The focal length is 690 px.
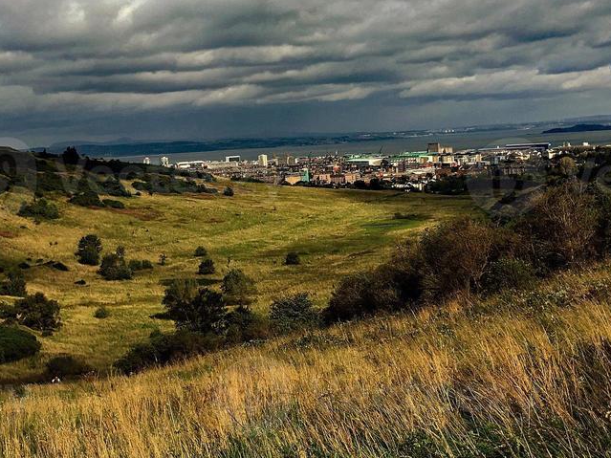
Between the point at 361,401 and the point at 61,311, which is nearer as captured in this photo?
the point at 361,401

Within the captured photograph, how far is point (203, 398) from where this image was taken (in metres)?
11.7

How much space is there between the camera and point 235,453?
7.99 metres

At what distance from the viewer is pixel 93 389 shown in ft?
62.6

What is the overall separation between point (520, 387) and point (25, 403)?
14.0 m

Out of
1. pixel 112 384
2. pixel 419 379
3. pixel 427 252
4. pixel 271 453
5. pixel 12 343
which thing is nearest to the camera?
pixel 271 453

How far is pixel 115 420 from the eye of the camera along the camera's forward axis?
11229 millimetres

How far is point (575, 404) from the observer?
631 centimetres

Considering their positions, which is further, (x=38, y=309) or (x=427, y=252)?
(x=38, y=309)

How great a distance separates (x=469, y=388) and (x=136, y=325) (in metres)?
50.0

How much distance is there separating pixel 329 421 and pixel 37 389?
2114 centimetres

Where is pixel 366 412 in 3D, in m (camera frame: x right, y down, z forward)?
(0.65, 2.04, 7.81)

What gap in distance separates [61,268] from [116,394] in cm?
6369

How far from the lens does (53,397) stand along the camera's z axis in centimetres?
1845

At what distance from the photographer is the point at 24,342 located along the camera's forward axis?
46222mm

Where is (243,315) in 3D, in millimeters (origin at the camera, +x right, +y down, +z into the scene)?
(-5011, 6752, 53786)

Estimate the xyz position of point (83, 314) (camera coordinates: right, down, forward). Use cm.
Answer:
(-1957, 750, 5887)

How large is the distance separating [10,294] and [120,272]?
14.7m

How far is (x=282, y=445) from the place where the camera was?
7686 millimetres

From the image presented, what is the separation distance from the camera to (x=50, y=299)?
61.3 metres

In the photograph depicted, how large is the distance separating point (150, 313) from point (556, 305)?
49.2 metres

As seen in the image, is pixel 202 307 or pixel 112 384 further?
pixel 202 307

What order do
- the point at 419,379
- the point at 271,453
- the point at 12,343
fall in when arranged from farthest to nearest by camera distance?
the point at 12,343 > the point at 419,379 > the point at 271,453
